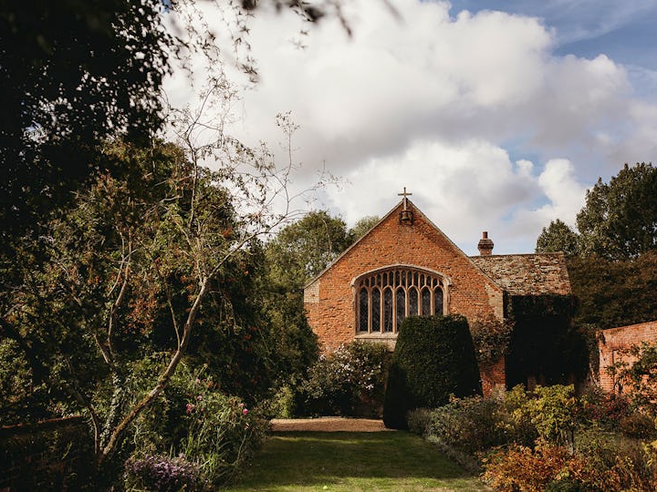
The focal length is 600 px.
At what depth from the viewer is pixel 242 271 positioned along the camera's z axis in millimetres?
11662

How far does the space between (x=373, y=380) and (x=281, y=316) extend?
16.5ft

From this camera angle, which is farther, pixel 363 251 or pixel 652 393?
pixel 363 251

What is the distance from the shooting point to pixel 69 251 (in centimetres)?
589

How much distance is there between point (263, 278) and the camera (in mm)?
12926

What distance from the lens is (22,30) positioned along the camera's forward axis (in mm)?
2293

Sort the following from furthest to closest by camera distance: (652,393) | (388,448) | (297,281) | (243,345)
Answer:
1. (297,281)
2. (388,448)
3. (243,345)
4. (652,393)

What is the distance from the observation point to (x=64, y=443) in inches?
243

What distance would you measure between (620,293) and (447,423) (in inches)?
700

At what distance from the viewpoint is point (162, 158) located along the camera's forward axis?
17.5 feet

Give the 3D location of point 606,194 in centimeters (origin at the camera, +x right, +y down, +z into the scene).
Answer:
(1748, -324, 3801)

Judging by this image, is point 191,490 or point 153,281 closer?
point 191,490

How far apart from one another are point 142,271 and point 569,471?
645cm

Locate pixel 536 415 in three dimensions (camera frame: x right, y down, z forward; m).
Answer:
(3.48, 2.85, 10.09)

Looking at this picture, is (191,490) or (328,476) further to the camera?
(328,476)

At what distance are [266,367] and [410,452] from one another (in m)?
3.73

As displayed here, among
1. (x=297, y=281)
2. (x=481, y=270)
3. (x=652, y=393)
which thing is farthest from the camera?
(x=297, y=281)

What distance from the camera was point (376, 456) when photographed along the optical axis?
502 inches

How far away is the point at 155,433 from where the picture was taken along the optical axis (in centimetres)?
892

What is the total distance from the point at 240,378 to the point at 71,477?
228 inches

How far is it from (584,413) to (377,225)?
1340 cm

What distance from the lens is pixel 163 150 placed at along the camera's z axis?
330 inches

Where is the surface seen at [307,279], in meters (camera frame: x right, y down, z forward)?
(-1.49, 2.31, 41.45)
